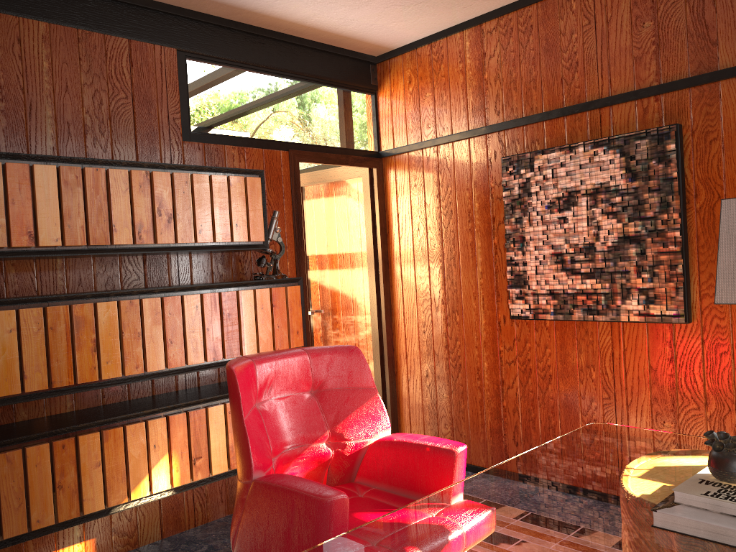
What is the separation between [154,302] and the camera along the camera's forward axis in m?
2.71

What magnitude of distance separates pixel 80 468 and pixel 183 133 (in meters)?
1.63

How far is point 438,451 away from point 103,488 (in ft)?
4.62

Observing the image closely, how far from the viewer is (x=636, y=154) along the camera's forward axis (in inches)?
113

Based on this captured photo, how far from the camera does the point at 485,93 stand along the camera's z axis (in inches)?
139

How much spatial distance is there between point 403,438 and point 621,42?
6.90 feet

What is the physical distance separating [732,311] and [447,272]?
154 centimetres

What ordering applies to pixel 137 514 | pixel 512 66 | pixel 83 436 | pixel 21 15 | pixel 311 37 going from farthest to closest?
pixel 311 37, pixel 512 66, pixel 137 514, pixel 21 15, pixel 83 436

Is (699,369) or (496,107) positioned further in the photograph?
(496,107)

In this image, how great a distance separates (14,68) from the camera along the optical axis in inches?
105

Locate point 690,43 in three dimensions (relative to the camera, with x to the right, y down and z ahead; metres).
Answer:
(1.39, -1.00, 2.75)

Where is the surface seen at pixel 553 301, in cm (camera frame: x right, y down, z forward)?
(94, 13, 322)

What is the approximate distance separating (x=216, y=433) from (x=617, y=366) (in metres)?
1.92

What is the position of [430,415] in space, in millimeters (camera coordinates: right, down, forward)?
(386, 868, 3958)

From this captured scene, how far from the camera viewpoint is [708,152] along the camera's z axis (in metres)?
2.72

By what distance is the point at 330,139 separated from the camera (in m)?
3.87

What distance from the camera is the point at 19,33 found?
2.67 metres

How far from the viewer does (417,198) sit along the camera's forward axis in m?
3.93

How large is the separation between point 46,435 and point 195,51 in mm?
1953

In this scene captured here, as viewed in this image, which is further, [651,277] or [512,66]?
[512,66]

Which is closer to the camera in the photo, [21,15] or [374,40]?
[21,15]

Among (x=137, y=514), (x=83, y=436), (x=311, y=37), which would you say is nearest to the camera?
(x=83, y=436)

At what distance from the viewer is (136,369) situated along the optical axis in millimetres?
2651
